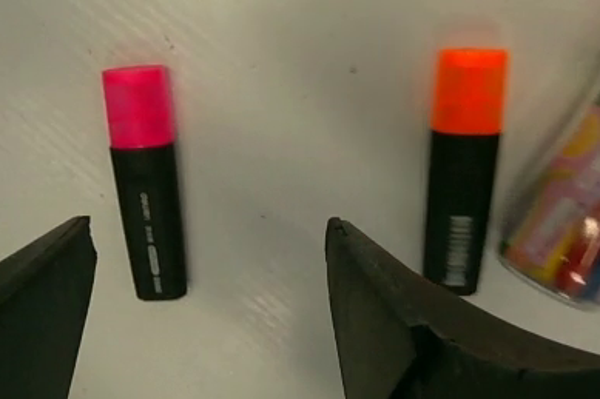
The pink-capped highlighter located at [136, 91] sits 244 mm from the camera.
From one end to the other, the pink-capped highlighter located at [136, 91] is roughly 103 mm.
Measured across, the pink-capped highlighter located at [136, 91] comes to 26 mm.
